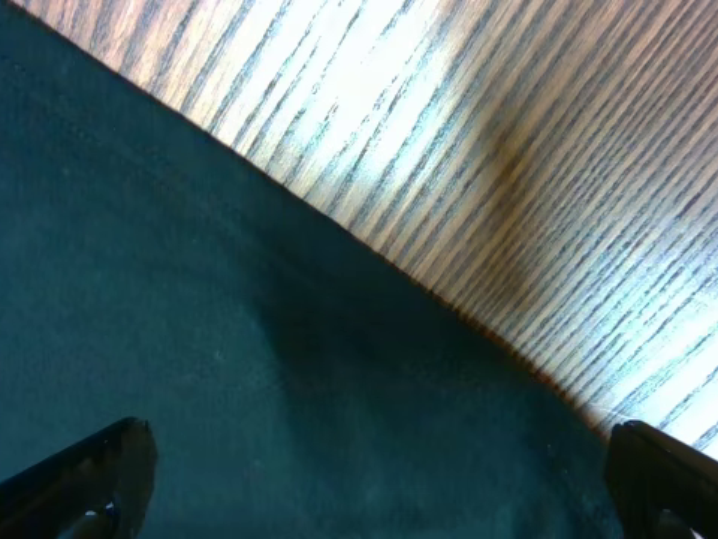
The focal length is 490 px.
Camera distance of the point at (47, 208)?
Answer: 5.7 inches
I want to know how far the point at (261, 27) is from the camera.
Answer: 4.6 inches
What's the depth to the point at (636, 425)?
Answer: 3.3 inches
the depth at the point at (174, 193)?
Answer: 5.3 inches
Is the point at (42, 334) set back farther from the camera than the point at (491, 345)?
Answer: yes
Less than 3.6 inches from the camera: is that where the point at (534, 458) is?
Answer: no
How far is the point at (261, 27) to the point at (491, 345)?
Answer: 3.9 inches
